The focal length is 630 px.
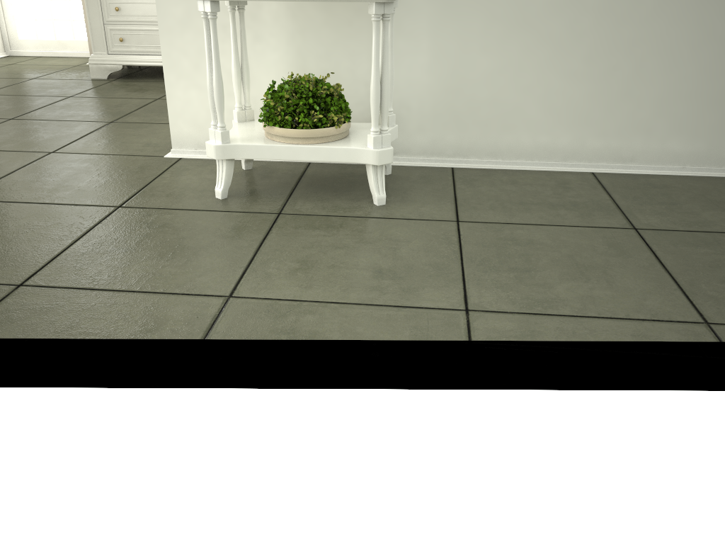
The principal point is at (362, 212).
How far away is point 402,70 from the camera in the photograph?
2577mm

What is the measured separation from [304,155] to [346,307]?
2.61 ft

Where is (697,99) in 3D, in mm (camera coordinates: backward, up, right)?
(-2502, 454, 1342)

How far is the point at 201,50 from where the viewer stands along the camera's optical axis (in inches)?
104

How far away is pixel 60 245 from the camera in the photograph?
193cm

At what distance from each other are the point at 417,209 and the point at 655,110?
1115mm

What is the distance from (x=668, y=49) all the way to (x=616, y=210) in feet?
2.38

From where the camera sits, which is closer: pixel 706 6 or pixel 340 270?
pixel 340 270

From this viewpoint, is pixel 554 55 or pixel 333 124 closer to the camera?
pixel 333 124

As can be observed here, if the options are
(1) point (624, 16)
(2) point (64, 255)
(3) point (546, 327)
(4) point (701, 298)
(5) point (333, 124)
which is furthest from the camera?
(1) point (624, 16)

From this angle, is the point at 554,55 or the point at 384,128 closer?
the point at 384,128

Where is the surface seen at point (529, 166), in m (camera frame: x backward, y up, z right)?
(-2.67, 0.20, 0.71)

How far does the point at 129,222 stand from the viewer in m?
2.10

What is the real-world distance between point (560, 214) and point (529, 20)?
810 mm

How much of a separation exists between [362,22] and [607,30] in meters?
0.96

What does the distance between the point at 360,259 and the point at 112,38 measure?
3.53 m

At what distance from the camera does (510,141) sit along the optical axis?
2643 mm

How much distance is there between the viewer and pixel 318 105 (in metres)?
2.29

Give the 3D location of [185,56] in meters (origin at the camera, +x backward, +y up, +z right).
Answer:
(-2.65, 0.66, -0.75)

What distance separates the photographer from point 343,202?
2.28 metres

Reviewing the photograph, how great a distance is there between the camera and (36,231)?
2.03 metres

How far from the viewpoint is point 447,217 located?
2.15 m

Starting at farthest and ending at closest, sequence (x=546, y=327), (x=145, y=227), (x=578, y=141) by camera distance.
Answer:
1. (x=578, y=141)
2. (x=145, y=227)
3. (x=546, y=327)
